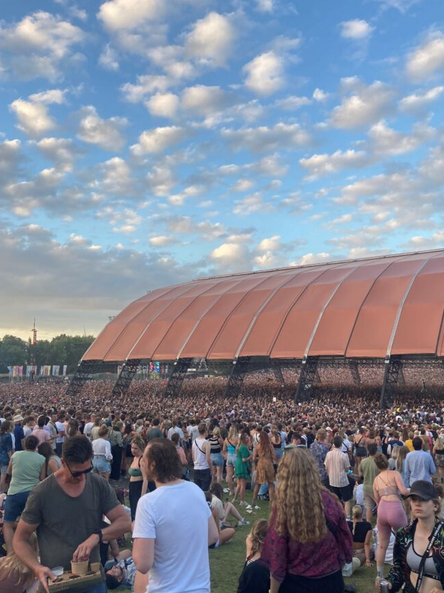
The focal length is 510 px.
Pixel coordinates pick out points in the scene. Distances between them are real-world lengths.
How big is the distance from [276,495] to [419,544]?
1341mm

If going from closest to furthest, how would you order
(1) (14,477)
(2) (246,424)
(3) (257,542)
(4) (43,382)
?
1. (3) (257,542)
2. (1) (14,477)
3. (2) (246,424)
4. (4) (43,382)

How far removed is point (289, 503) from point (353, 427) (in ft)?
57.6

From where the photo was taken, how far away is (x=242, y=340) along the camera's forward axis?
139ft

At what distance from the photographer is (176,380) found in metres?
47.1

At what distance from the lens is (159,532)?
3.42 m

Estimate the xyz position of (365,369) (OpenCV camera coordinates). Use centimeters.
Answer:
(1432, 733, 5085)

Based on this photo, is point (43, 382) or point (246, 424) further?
point (43, 382)

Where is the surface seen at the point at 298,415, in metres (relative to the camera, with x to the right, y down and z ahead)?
(3.71, 5.76, 24.79)

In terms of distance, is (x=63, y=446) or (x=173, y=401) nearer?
(x=63, y=446)

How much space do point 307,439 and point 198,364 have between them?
1529 inches

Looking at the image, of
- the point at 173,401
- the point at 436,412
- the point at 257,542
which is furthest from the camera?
the point at 173,401

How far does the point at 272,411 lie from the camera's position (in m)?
28.1

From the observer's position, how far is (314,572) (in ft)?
11.8

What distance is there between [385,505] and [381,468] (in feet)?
4.28

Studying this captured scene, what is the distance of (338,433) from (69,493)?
38.5ft

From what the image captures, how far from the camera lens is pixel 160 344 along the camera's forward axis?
4802 cm

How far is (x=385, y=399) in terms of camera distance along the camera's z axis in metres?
33.4

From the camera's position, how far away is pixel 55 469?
25.5ft

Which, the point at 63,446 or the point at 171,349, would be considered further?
the point at 171,349

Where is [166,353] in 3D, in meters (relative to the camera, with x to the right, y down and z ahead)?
(-5.01, 5.17, 46.64)

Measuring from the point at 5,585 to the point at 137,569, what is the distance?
160 inches

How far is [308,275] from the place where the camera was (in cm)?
4712
